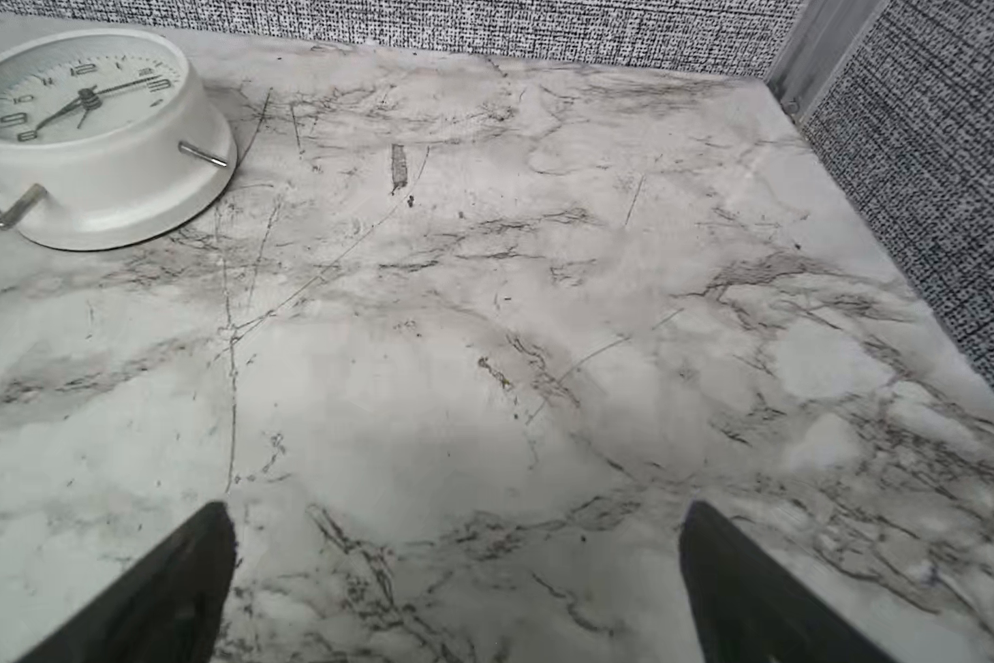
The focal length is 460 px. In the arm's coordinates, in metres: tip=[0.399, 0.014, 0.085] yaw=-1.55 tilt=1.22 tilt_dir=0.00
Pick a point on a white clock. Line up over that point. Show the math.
White clock: at (53, 139)
Spot straight below the gripper: (441, 603)
Gap right in the image ≈ -0.185 m
Gap up in the image ≈ 0.160 m
Image right, in the arm's axes = (cos(yaw), sin(yaw)) = (cos(-1.55), sin(-1.55)) = (0.021, -1.000)
Image up, in the arm's axes = (-sin(yaw), cos(yaw)) = (1.000, 0.021)
Move = gap right × image right + gap up × image up = -0.185 × (0.021, -1.000) + 0.160 × (1.000, 0.021) = (0.156, 0.188) m
Target = tip + move = (0.399, 0.014) + (0.156, 0.188) = (0.555, 0.202) m
Distance to move = √(0.156² + 0.188²) = 0.244 m
Lined up before the move (within 0.02 m)? 0.244 ≥ 0.02, so no
